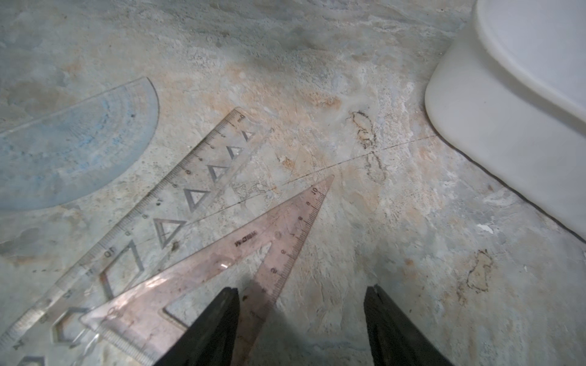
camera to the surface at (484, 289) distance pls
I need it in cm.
approximately 12.7 cm
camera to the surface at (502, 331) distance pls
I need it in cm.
approximately 12.0 cm
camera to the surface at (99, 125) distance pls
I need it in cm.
approximately 12.6 cm
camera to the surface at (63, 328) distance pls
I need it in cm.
approximately 8.9 cm
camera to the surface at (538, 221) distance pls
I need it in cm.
approximately 15.4 cm
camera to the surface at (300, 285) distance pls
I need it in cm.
approximately 10.8 cm
